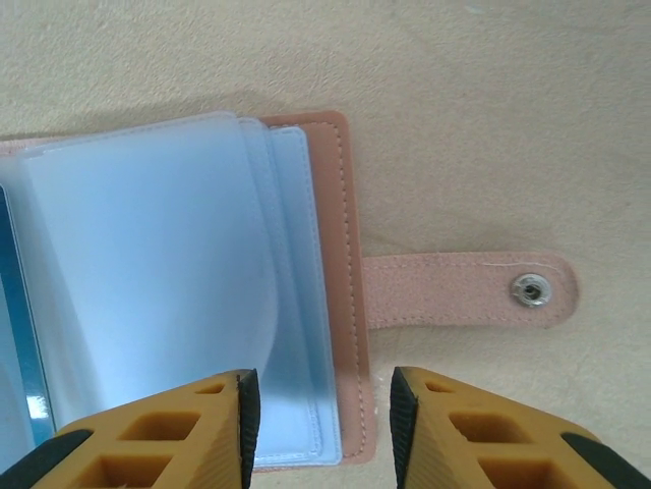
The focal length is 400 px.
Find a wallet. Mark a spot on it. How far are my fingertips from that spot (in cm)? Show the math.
Where the fingertips would meet: at (326, 386), depth ≈ 9.4 cm
Wallet: at (188, 249), depth ≈ 10.4 cm
Ahead = object depth - fingertip depth = 10.4 - 9.4 = 1.0 cm
Right of the fingertips ≈ -3.6 cm
Down from the fingertips ≈ -3.2 cm
Distance = sqrt(ahead^2 + right^2 + down^2) = sqrt(1.0^2 + (-3.6)^2 + (-3.2)^2) = 4.9 cm
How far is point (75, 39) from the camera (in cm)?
10.7
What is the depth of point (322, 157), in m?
0.112
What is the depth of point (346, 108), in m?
0.113
